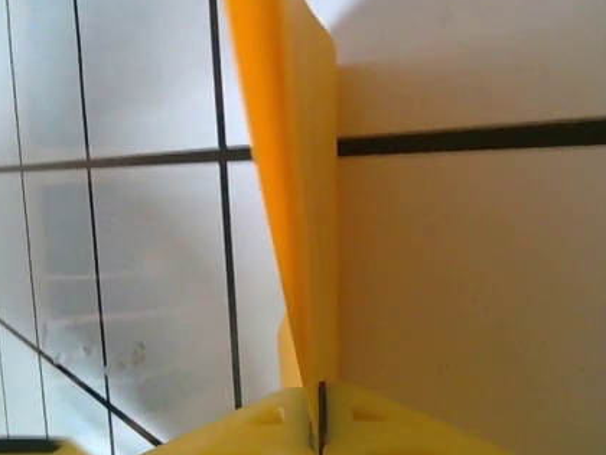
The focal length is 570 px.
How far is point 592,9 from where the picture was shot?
0.076m

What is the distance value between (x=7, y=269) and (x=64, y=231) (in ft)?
0.388

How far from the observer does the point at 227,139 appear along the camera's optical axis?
0.148 meters

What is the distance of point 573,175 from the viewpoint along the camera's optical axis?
0.266ft

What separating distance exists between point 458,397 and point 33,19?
0.255m

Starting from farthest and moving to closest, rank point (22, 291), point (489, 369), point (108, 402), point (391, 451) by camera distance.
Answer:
point (22, 291)
point (108, 402)
point (489, 369)
point (391, 451)

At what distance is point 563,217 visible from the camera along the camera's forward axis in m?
0.083

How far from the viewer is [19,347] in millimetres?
348

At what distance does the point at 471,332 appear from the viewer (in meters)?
0.098

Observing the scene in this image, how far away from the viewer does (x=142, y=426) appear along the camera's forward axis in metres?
0.214

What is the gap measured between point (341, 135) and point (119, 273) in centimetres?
12.9

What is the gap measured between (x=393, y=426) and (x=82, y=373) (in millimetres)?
220

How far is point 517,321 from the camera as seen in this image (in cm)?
9.1

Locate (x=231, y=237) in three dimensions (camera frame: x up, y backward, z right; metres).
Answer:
(-0.003, -0.152, -0.019)

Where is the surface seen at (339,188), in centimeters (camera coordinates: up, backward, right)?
(0.8, -11.8, 0.8)

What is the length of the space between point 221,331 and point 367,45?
0.298 feet

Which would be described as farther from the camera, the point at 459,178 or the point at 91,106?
the point at 91,106

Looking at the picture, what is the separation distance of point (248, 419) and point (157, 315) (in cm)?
12.0

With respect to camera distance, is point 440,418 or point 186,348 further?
point 186,348

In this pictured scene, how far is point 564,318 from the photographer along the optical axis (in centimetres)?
8.5

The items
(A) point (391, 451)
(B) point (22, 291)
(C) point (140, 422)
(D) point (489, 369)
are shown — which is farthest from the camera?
(B) point (22, 291)

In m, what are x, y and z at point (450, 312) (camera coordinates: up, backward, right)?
(-0.015, -0.101, 0.026)

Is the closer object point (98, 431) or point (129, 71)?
point (129, 71)
